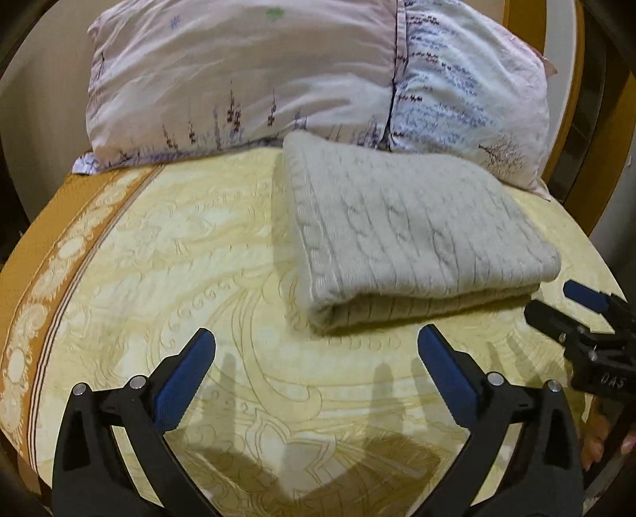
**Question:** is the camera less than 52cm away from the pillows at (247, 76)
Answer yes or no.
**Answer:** yes

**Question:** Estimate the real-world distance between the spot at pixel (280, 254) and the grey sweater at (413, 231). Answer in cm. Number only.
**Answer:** 10

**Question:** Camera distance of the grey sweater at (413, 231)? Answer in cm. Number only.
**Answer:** 15

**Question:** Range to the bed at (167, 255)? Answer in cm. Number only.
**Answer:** 17

